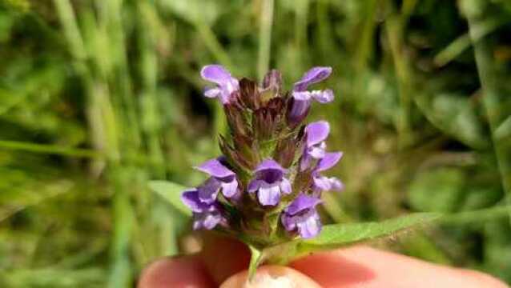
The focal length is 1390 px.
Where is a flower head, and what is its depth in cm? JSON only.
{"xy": [266, 159], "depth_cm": 20.8}
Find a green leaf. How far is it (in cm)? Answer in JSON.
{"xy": [362, 232], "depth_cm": 21.1}
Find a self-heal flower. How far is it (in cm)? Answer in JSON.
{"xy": [308, 96], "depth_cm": 20.9}
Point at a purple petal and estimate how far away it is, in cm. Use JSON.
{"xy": [215, 169], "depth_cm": 20.7}
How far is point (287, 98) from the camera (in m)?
0.212
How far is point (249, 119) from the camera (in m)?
0.211
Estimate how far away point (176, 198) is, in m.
0.227
